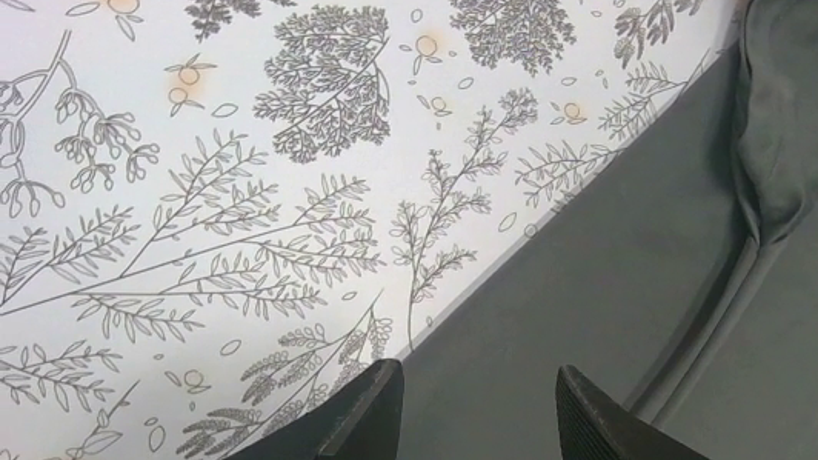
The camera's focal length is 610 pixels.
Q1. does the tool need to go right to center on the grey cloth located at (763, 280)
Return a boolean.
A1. True

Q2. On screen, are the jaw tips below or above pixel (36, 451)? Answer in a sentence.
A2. The jaw tips appear above pixel (36, 451) in the picture.

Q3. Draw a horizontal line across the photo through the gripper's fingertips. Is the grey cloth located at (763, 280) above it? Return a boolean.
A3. True.

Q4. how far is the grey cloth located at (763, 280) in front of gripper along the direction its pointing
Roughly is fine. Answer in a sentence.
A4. The grey cloth located at (763, 280) lies ahead of the gripper tips, along the gripper axis, by 5 in.

